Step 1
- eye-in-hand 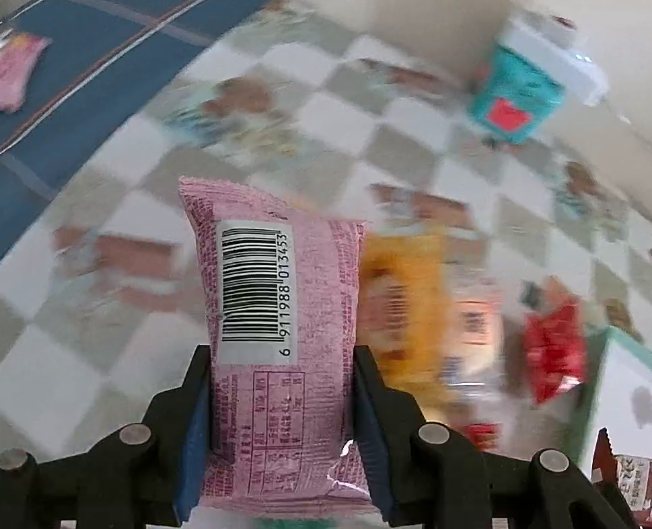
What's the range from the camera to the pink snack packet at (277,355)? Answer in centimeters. 10.1
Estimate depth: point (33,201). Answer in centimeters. 25.1
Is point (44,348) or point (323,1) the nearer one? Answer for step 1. point (44,348)
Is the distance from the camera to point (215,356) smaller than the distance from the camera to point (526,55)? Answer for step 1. yes
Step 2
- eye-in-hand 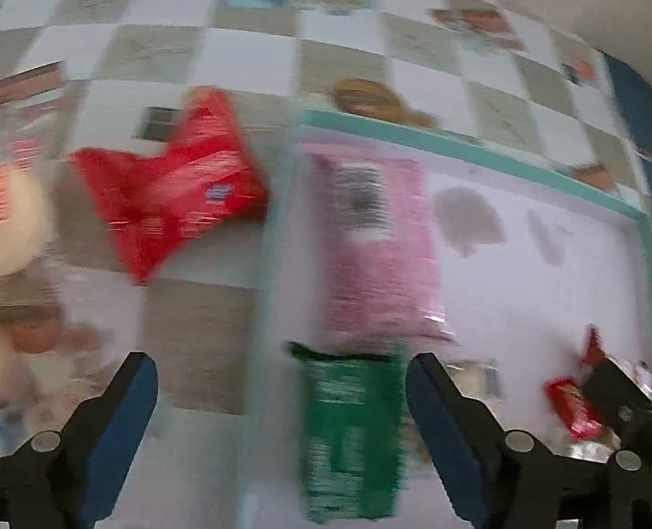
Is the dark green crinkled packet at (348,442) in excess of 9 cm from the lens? yes
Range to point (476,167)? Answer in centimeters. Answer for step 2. 24.1
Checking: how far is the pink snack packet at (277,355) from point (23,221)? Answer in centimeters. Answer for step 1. 25.7
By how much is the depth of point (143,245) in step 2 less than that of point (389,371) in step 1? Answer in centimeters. 5.5
